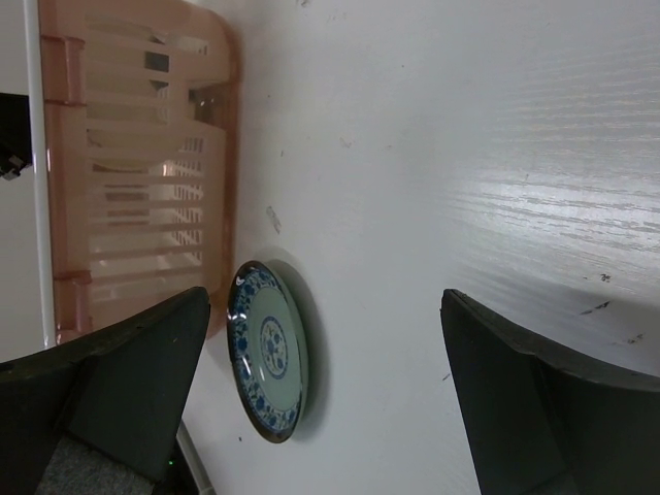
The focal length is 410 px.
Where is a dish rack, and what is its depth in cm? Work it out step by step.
Location: (140, 72)
Opposite edges: (48, 171), (236, 161)
Span in the image = sqrt((236 - 48)**2 + (171 - 161)**2) = 188 px
Actual span ~ 15.8 cm
Distance = focal length * actual span / span in the image = 410 * 15.8 / 188 = 34.5 cm
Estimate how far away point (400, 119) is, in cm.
21.4
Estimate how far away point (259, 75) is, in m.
0.359
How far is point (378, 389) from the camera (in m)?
0.238
